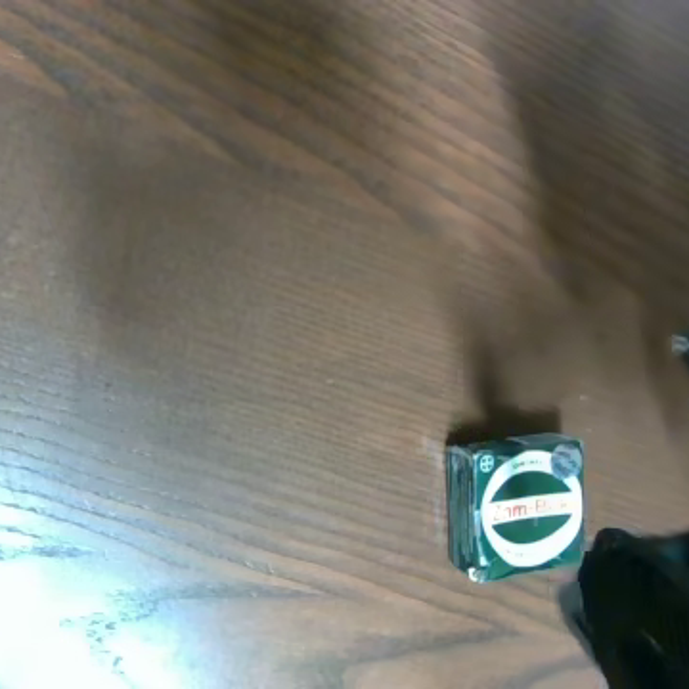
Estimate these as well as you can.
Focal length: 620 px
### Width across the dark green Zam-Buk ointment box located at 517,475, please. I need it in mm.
65 millimeters

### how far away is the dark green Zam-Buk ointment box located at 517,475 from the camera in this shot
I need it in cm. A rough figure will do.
29 centimeters

